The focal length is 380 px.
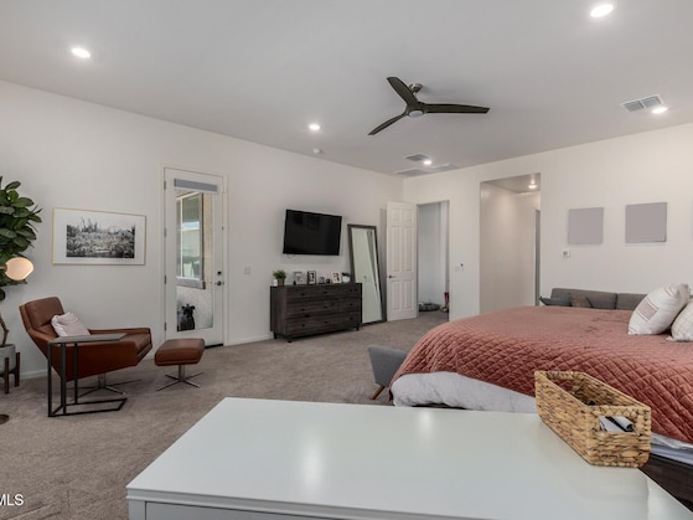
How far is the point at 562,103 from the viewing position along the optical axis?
4231 millimetres

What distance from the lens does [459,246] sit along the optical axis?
715 cm

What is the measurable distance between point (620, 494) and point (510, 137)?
209 inches

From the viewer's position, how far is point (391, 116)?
460 centimetres

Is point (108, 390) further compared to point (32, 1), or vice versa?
point (108, 390)

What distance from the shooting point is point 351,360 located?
460 cm

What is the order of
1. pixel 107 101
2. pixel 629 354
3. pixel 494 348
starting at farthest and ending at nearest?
pixel 107 101
pixel 494 348
pixel 629 354

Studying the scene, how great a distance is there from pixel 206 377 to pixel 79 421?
3.99 feet

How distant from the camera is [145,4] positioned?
2530mm

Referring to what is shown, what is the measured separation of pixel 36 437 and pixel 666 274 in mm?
6691

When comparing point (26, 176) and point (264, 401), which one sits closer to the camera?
point (264, 401)

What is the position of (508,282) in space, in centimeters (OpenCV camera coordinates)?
(320, 44, 770)

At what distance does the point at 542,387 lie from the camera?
115cm

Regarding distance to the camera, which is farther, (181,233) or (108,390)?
(181,233)

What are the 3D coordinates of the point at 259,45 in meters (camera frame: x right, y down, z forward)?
(-0.70, -1.73, 3.05)

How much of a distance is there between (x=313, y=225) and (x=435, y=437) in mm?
5389

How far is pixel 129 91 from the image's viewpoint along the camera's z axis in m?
3.86

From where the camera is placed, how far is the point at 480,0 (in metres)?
2.55

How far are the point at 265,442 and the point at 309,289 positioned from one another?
4911 millimetres

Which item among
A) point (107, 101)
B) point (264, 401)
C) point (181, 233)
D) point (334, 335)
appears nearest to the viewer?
point (264, 401)

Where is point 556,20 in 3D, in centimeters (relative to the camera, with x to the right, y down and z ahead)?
(148, -169, 276)

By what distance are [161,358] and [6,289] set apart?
1790 millimetres

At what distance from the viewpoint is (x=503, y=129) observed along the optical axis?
502 centimetres
